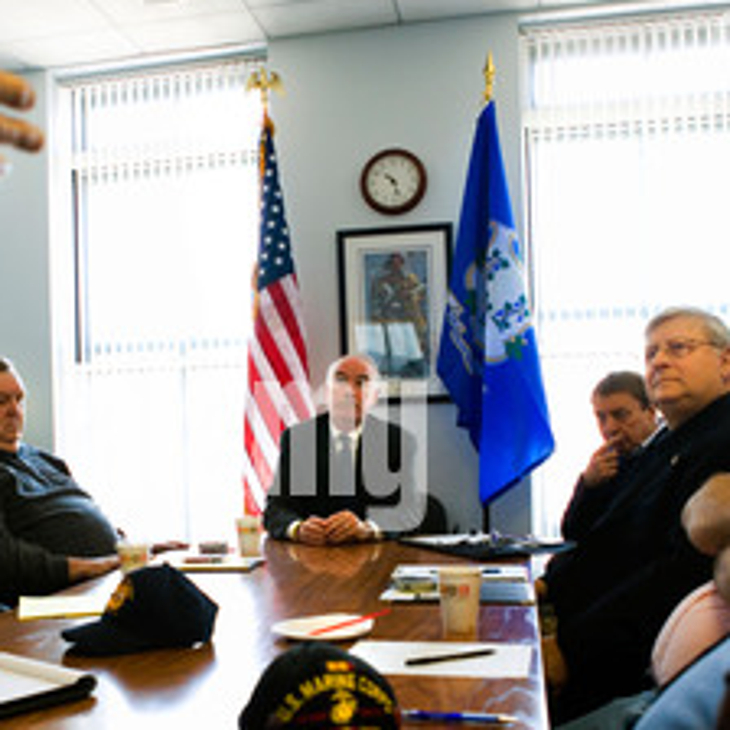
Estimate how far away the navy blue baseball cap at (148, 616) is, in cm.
168.7
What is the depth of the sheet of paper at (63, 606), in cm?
216.0
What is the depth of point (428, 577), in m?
2.19
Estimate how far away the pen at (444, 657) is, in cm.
150.1
